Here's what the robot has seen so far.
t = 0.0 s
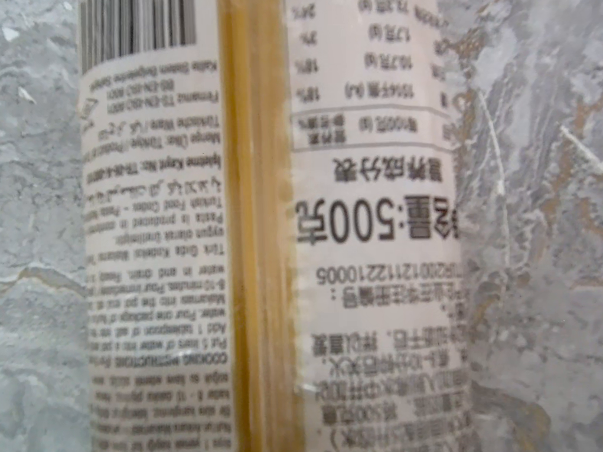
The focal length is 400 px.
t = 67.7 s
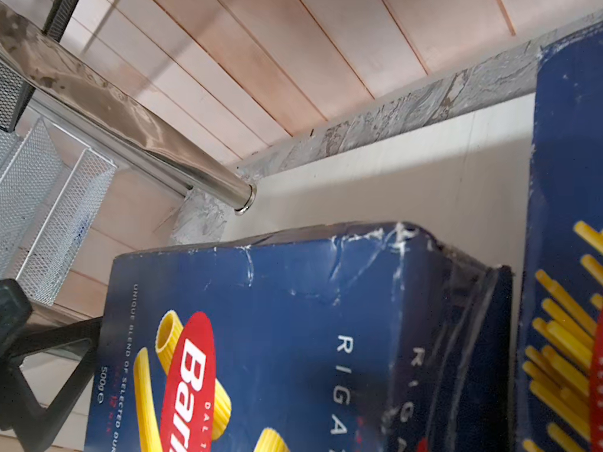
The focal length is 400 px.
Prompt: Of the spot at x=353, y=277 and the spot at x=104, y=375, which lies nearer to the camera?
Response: the spot at x=353, y=277

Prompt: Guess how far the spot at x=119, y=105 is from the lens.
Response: 30.4 centimeters

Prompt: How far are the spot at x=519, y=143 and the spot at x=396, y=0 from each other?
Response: 21.8 centimeters

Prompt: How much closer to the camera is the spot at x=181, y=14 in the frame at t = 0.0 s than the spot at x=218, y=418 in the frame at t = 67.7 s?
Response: 4.0 centimeters

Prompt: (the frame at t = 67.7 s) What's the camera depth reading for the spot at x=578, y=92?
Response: 14.9 centimeters

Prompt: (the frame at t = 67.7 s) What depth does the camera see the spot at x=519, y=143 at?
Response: 19.9 centimeters

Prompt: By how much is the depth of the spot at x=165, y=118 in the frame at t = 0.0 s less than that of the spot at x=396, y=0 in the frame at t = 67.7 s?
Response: 28.2 centimeters

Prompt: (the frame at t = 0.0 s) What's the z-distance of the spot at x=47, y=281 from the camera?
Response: 10.2 centimeters

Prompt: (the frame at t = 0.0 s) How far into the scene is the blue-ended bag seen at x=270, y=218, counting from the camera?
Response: 7.4 centimeters

